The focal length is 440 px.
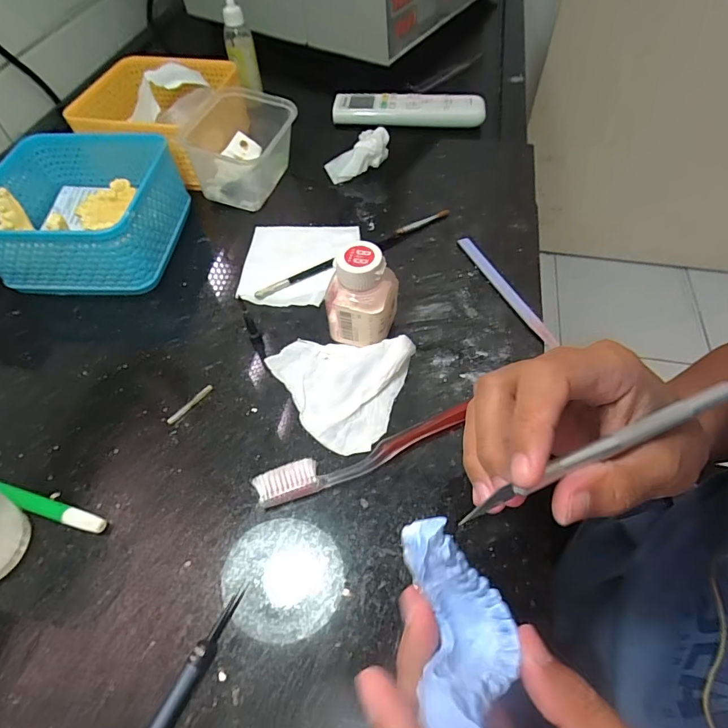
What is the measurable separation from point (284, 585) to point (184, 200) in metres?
0.337

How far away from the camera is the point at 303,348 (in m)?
0.314

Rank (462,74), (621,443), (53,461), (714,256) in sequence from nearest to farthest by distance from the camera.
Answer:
(621,443), (53,461), (462,74), (714,256)

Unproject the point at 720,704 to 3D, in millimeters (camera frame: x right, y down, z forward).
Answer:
(185, 177, 229)

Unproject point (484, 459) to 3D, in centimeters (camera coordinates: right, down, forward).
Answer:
(4.9, 3.9, 18.0)

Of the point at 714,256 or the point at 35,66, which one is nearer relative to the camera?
the point at 35,66

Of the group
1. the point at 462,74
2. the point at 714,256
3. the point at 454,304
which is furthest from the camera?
the point at 714,256

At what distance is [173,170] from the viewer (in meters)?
0.384

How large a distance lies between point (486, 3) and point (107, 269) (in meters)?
0.752

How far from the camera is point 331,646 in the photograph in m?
0.218

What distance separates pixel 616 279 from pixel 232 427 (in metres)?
1.442

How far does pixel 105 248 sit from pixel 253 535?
0.229 metres

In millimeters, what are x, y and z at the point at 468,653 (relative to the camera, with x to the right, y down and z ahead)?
(40, 111, 169)

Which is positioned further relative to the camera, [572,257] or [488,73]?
[572,257]

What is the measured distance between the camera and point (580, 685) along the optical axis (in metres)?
0.158

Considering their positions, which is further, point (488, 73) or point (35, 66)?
point (35, 66)

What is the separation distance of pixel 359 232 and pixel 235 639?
0.312m

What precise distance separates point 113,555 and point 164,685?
0.242 feet

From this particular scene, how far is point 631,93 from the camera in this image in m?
1.076

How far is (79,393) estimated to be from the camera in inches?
12.04

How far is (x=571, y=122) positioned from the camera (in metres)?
1.074

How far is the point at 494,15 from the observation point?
0.763 metres

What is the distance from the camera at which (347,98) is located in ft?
1.719
